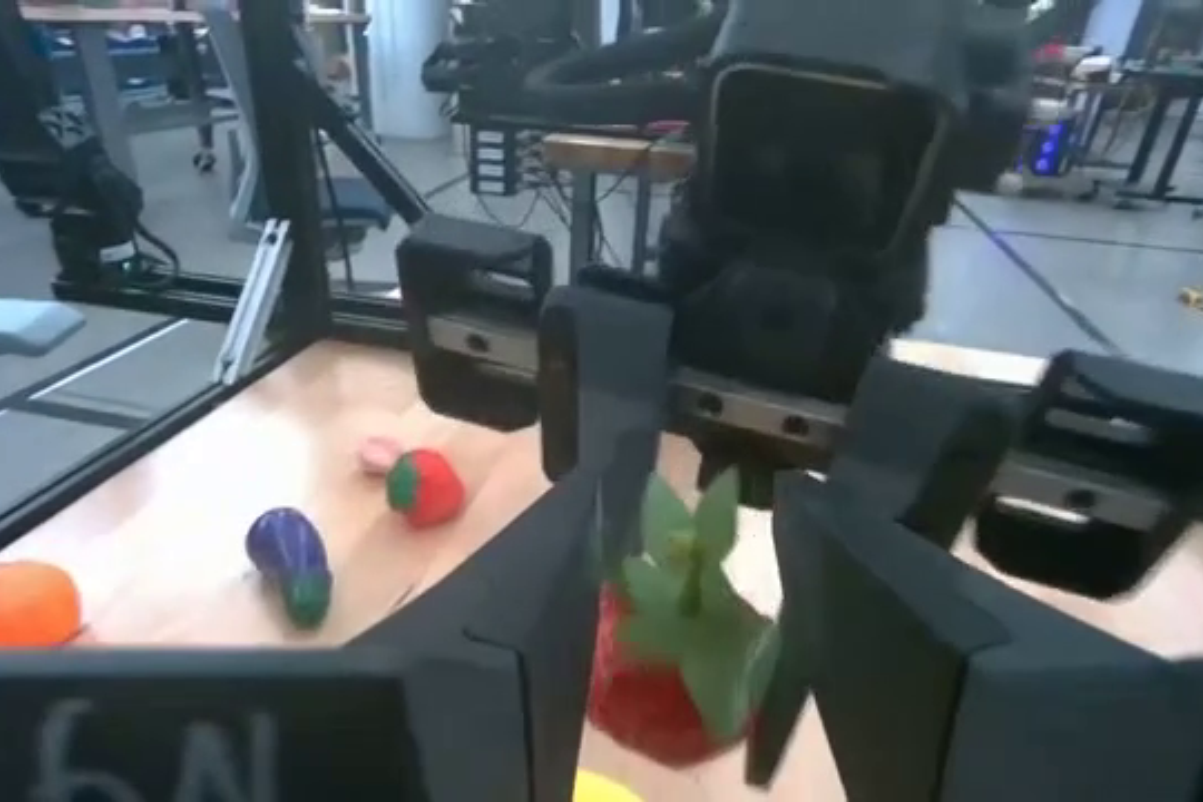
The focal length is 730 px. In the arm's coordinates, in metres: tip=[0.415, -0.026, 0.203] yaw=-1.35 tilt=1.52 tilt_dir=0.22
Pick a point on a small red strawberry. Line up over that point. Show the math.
Small red strawberry: at (422, 482)
Where the gripper would land: (673, 556)
Gap right in the image ≈ -0.107 m
Gap up in the image ≈ 0.275 m
Image right, in the arm's axes = (cos(yaw), sin(yaw)) = (cos(-1.35), sin(-1.35)) = (0.219, -0.976)
Image up, in the arm's axes = (-sin(yaw), cos(yaw)) = (0.976, 0.219)
Move = gap right × image right + gap up × image up = -0.107 × (0.219, -0.976) + 0.275 × (0.976, 0.219) = (0.245, 0.165) m
New position = tip + move = (0.415, -0.026) + (0.245, 0.165) = (0.660, 0.139) m
Length of the move = √(0.245² + 0.165²) = 0.295 m
Lined up to begin with (within 0.02 m)? 0.295 ≥ 0.02, so no
